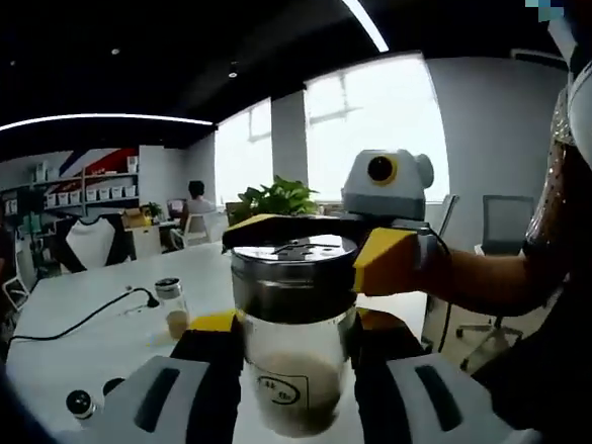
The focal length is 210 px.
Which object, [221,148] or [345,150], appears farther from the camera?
[221,148]

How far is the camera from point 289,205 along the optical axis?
953 millimetres

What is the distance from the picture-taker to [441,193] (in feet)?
6.235

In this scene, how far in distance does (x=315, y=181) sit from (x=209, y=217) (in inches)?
59.64

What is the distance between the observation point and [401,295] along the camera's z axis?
0.495m

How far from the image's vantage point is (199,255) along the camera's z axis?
1.034m

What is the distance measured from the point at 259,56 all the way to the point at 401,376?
10.080 ft

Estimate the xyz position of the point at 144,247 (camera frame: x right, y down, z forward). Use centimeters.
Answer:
(-199.2, 34.1, 226.7)

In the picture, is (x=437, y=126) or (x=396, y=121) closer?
(x=437, y=126)

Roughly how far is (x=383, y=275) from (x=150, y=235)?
3.018 m

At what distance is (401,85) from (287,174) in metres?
1.984

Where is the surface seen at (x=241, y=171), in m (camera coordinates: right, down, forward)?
(-1.001, -0.922, 3.733)

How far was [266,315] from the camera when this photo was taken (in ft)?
0.232

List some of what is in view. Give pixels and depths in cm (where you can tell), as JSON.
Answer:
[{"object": "steel lid", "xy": [293, 270], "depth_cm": 6.7}, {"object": "white table", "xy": [89, 351]}, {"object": "seasoning bottle", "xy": [293, 366], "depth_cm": 7.2}, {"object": "black cable", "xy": [48, 338]}, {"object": "plant", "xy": [276, 194], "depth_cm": 100.1}, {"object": "small framed label", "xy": [283, 389], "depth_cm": 7.4}]

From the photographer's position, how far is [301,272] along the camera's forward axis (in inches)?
2.64

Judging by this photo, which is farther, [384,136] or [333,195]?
[333,195]

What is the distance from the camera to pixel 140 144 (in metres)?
3.872

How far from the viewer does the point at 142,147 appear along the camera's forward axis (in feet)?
12.854
